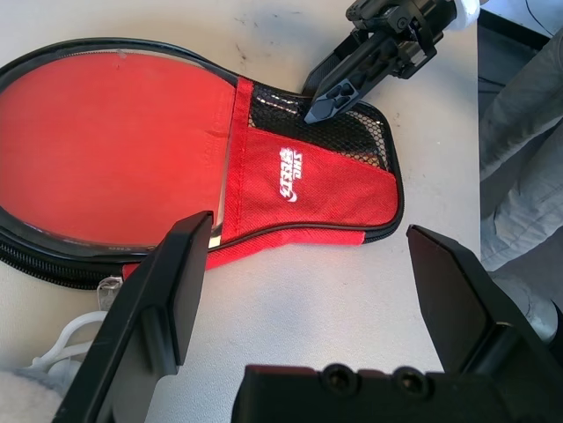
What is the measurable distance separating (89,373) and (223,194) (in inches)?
6.97

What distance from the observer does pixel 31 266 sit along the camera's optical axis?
0.197 m

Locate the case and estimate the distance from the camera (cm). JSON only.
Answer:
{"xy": [289, 189], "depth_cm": 24.8}

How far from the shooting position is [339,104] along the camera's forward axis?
26.8 cm

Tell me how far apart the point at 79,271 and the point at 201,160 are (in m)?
0.102

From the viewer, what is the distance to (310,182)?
0.833ft

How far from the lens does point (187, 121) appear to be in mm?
252

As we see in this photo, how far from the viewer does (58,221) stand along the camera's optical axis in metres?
0.204

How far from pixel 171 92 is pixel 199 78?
0.082 ft

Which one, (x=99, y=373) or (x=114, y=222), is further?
(x=114, y=222)

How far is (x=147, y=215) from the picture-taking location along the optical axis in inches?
8.53

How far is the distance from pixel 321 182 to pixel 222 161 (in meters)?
0.073

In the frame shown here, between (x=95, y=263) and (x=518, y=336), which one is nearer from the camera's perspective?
(x=518, y=336)

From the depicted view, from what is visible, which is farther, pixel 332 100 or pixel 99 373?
pixel 332 100

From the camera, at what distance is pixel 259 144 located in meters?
0.259

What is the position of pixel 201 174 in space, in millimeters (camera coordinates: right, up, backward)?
(-55, 27, -237)

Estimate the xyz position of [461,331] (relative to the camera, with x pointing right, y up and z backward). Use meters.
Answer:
(0.046, -0.030, -0.089)

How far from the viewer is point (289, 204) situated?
0.797 ft
